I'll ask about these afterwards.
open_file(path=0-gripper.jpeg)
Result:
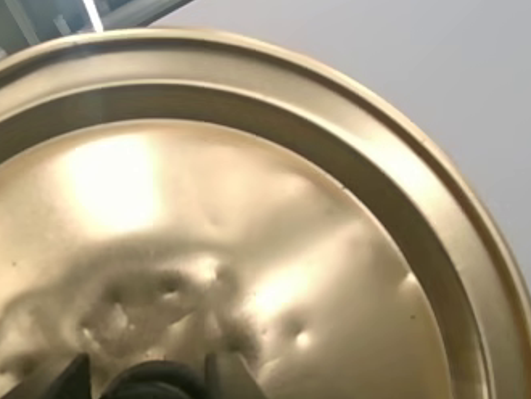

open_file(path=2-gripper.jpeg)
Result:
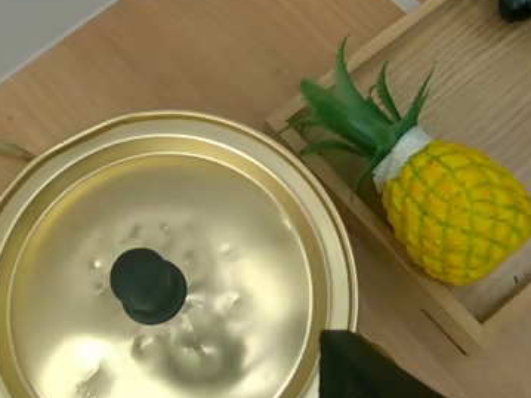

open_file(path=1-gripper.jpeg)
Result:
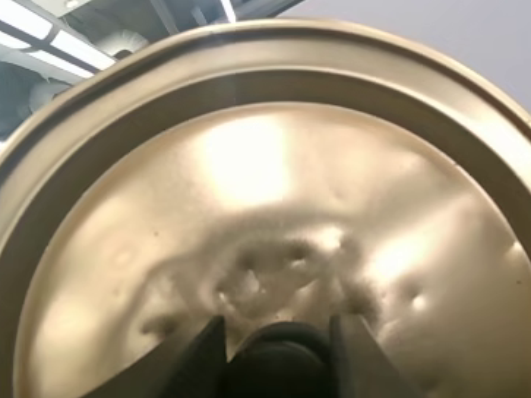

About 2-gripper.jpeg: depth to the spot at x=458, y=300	29.9cm
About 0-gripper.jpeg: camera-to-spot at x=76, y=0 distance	338.1cm
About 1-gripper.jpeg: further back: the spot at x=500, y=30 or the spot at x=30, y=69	the spot at x=30, y=69
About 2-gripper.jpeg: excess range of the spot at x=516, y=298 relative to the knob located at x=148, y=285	7.1cm
